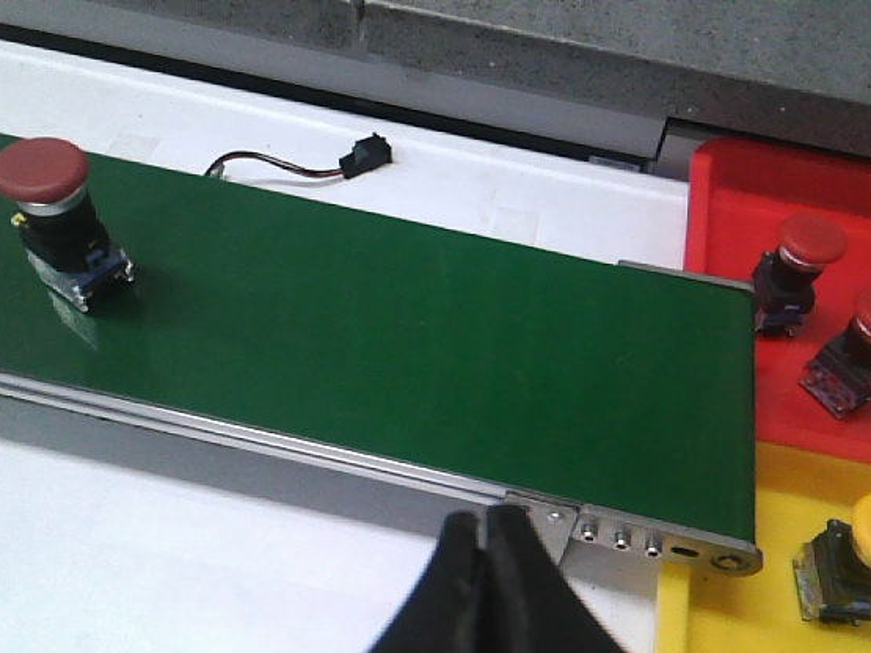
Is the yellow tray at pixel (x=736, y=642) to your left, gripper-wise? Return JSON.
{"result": false}
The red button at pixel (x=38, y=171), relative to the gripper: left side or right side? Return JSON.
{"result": "left"}
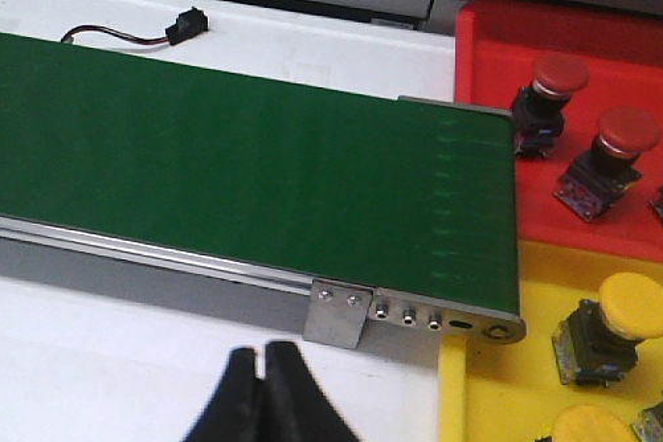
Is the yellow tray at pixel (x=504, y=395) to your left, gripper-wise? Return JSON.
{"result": false}
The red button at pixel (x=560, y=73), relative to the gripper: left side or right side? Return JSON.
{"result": "right"}
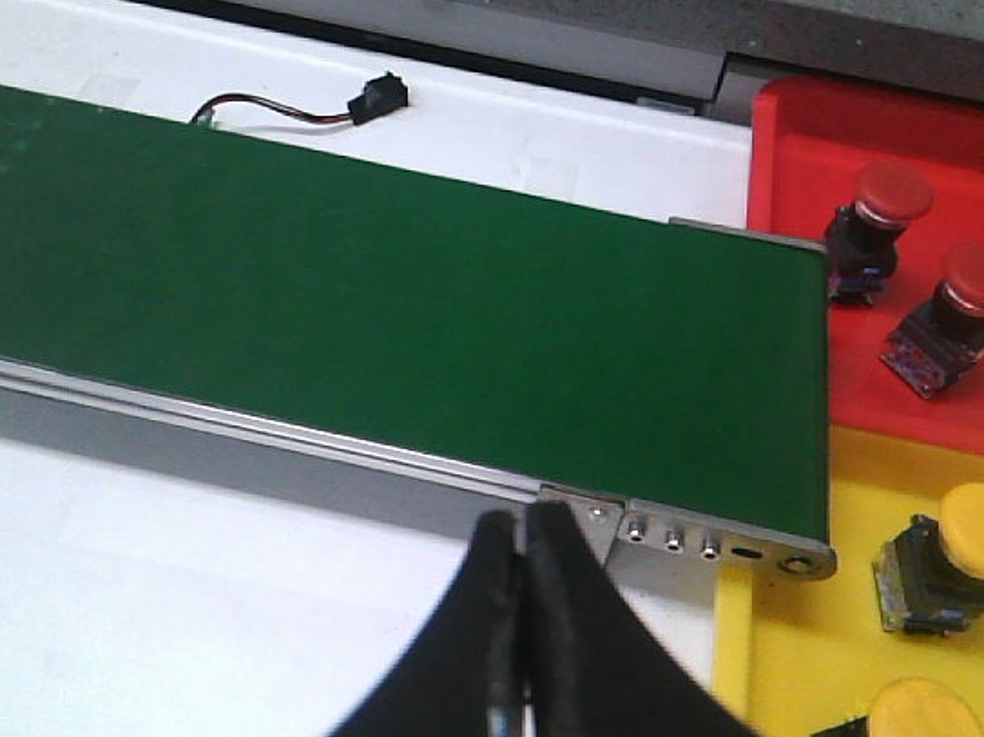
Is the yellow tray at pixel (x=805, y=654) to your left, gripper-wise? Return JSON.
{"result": false}
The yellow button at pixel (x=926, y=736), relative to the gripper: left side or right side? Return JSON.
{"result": "right"}
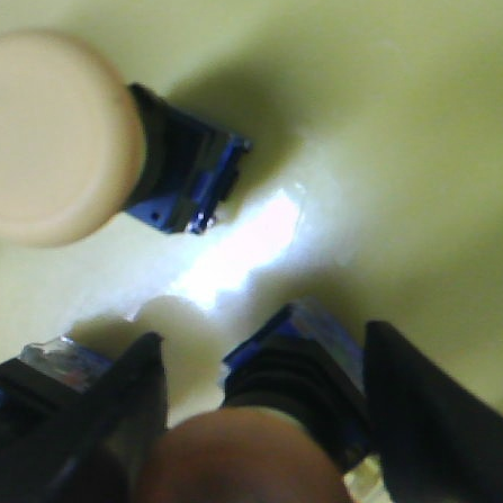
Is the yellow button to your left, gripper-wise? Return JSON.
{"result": true}
